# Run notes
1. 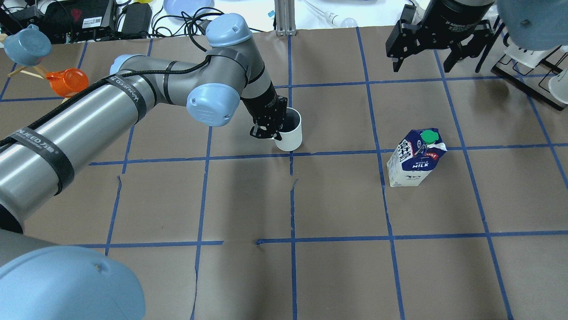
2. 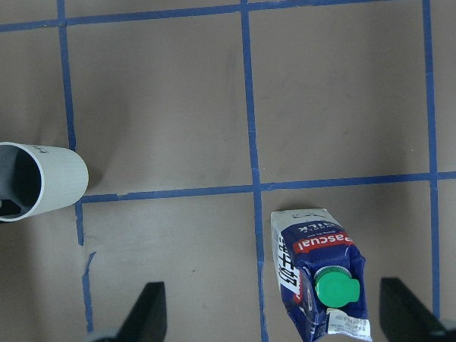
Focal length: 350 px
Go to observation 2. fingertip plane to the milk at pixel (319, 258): 5.4 inches
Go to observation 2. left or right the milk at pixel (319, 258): right
